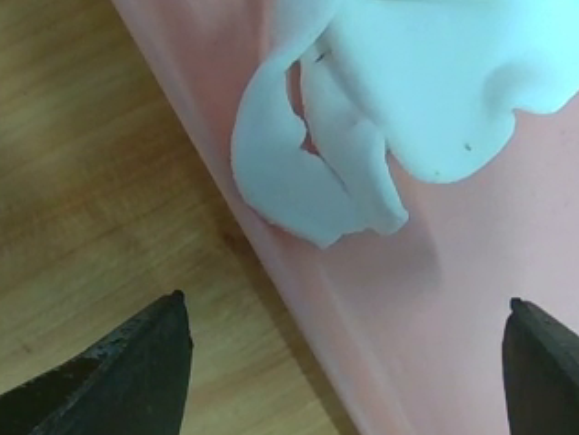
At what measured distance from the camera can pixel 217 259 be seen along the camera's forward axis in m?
0.153

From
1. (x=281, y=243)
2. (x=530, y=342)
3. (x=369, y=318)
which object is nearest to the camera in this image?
(x=530, y=342)

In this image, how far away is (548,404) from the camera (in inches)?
4.39

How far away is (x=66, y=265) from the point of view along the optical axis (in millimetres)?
146

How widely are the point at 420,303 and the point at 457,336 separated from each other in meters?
0.015

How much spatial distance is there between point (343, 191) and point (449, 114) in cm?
2.3

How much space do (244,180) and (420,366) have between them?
2.78 inches

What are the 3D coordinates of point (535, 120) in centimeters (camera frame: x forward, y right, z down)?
(15.3, 4.9, -1.9)

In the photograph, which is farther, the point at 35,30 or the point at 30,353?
the point at 30,353

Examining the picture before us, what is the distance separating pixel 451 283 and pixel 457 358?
0.069 feet

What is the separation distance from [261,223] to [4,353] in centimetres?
5.5

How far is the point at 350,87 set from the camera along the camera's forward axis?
0.130 metres

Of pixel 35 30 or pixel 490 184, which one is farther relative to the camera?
pixel 490 184

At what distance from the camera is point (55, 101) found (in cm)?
13.2

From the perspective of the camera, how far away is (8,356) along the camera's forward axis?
15.2 centimetres

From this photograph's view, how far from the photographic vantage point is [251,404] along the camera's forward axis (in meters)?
0.172

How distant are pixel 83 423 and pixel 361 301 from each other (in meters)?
0.081

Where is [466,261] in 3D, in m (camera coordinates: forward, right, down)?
(0.165, 0.038, 0.009)

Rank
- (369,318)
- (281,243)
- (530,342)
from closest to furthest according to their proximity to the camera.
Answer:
(530,342) → (281,243) → (369,318)

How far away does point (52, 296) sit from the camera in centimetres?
14.8

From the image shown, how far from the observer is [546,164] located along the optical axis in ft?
0.520

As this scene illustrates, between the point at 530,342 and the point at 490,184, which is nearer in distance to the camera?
the point at 530,342

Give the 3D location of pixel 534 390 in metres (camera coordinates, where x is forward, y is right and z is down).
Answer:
(0.120, 0.038, 0.027)
